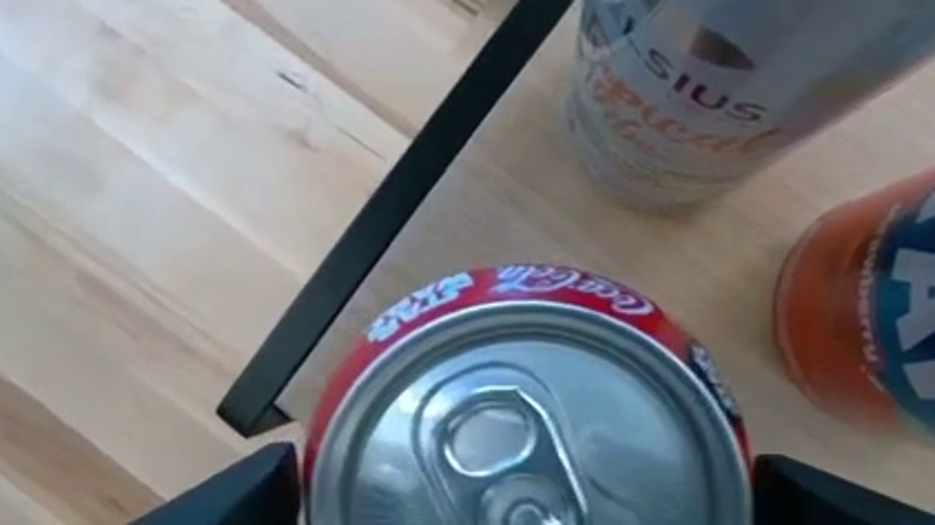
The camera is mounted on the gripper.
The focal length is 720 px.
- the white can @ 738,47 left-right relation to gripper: right
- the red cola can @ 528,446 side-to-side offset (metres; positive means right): -0.003
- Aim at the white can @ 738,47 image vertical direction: up
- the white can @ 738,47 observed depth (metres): 0.091
